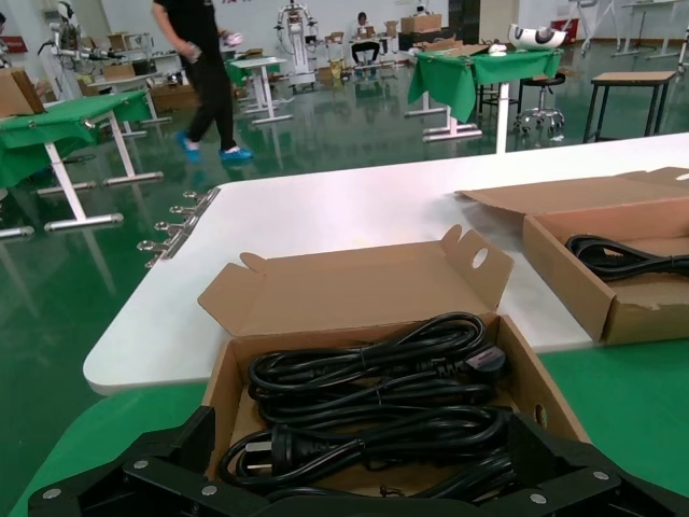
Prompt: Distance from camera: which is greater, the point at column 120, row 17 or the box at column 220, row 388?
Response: the point at column 120, row 17

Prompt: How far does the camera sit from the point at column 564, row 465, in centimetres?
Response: 11.1 centimetres

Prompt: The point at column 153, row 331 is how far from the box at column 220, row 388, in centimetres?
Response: 18.6 centimetres

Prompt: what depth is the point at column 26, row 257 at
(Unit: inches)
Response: 103.9 inches

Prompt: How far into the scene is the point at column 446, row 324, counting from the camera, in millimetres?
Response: 360 millimetres

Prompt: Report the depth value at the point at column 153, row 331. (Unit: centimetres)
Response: 46.7 centimetres

